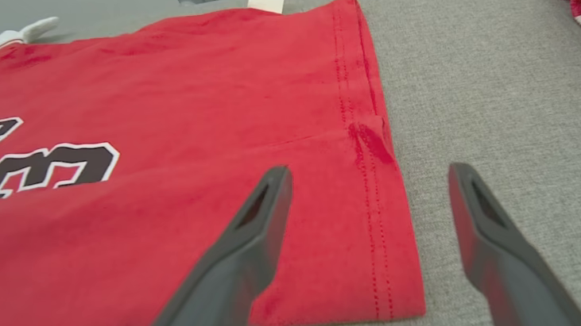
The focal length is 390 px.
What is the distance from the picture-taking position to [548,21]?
0.240 m

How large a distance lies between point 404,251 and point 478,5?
21.2 centimetres

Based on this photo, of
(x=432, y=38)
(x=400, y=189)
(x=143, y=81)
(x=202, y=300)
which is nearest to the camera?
(x=202, y=300)

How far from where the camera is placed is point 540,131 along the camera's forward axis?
7.28 inches

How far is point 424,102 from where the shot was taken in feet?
0.699

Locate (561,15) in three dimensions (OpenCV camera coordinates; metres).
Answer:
(0.188, -0.103, 0.242)

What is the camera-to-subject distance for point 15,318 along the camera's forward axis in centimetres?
18.1

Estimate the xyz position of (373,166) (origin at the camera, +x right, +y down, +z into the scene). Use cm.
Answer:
(4.0, 0.2, 18.4)

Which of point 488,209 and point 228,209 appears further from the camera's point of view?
point 228,209

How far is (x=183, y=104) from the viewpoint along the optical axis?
250 mm

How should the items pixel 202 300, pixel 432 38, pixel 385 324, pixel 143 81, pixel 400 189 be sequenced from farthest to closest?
pixel 143 81
pixel 432 38
pixel 400 189
pixel 385 324
pixel 202 300

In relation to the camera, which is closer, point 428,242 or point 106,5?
point 428,242

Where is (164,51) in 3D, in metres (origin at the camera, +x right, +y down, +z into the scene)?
(-0.090, -0.081, 0.296)

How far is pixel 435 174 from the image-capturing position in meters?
0.183

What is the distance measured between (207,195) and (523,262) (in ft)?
0.490

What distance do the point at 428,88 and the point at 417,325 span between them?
133 millimetres

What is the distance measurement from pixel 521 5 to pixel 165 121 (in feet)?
0.842

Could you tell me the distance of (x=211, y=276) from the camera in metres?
0.076

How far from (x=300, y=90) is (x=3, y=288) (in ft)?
0.551

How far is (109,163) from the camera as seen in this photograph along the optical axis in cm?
23.0

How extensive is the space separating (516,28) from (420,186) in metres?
0.148

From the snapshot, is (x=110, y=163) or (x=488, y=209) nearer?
(x=488, y=209)

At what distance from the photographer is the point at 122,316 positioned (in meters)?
0.168
